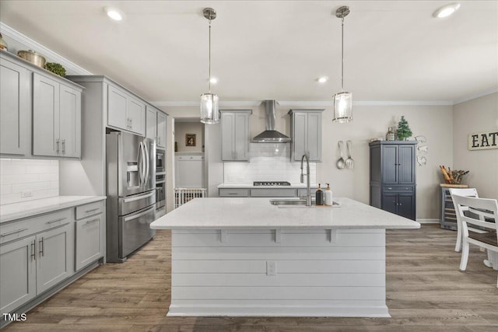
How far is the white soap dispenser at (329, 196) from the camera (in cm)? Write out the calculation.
Edge pixels: (327, 183), (328, 206)
Physical span ≈ 22.0 cm
Span in the image = √((328 − 327)² + (206 − 183)²) = 23 px
Focal length ≈ 240 px
Distance = focal length × physical span ÷ span in the image = 240 × 22.0 ÷ 23 = 229.6 cm
